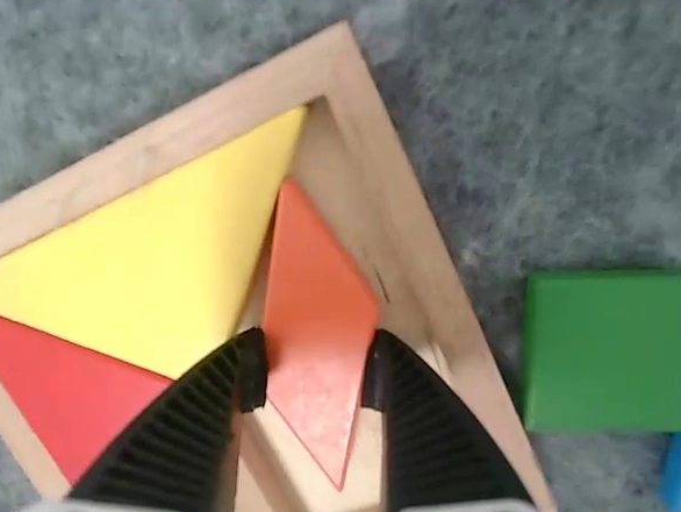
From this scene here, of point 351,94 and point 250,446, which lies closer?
point 351,94

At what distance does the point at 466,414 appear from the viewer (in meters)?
0.095

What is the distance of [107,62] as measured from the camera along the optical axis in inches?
4.58

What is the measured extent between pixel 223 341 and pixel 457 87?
0.076 meters

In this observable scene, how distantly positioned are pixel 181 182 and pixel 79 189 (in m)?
0.023

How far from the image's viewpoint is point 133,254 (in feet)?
0.385

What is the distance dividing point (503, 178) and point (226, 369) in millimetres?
71

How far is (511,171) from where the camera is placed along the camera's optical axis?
0.368ft

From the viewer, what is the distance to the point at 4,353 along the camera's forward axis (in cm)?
12.7

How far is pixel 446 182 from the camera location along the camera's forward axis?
0.375ft

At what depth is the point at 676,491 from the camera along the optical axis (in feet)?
0.391

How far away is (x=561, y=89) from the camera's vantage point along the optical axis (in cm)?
10.7

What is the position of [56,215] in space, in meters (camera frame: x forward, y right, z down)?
(0.117, -0.063, -0.009)

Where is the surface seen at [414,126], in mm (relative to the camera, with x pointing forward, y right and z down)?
(112, 16, -28)

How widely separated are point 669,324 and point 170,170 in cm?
10.9

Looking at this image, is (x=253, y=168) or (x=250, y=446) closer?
(x=253, y=168)

